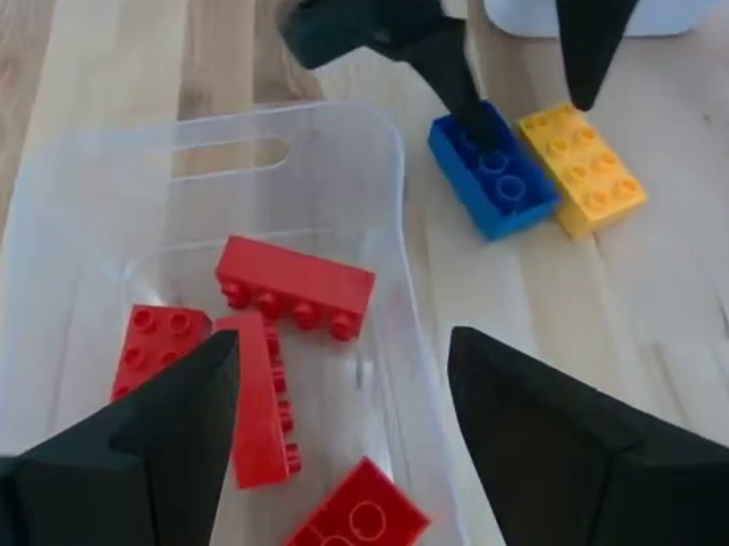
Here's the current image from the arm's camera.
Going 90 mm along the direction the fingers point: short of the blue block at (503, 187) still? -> Yes.
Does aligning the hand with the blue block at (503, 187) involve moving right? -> Yes.
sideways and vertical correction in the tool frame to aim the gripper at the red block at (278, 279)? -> 19 mm to the left / 24 mm down.
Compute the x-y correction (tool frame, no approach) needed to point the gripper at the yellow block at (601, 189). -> 132 mm to the right / 5 mm up.
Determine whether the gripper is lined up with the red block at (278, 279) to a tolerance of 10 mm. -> No.
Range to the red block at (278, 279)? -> ~212 mm.
